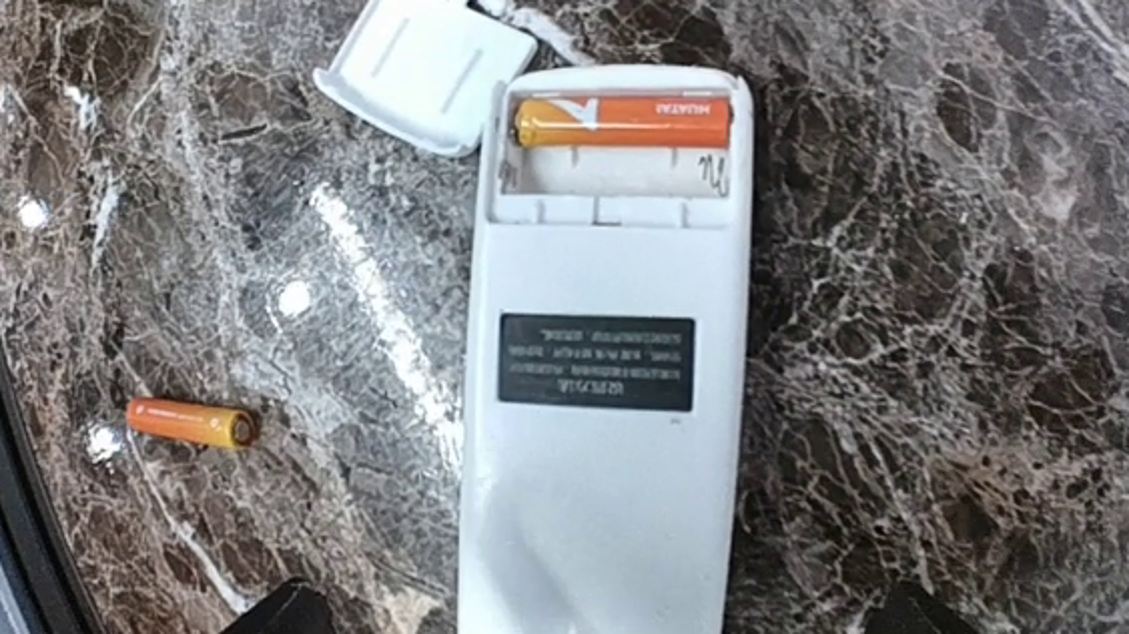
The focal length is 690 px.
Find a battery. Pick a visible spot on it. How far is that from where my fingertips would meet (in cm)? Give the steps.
Where the fingertips would meet: pixel (603, 627), depth: about 9.4 cm
Battery: pixel (582, 121), depth: about 13.4 cm
Forward = object depth - fingertip depth = 13.4 - 9.4 = 4.0 cm
Right of the fingertips: about -0.4 cm
Down from the fingertips: about -8.3 cm
Total distance = sqrt(forward^2 + right^2 + down^2) = sqrt(4.0^2 + (-0.4)^2 + (-8.3)^2) = 9.2 cm
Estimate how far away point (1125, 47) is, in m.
0.123
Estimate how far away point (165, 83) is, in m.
0.179
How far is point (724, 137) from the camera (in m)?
0.129
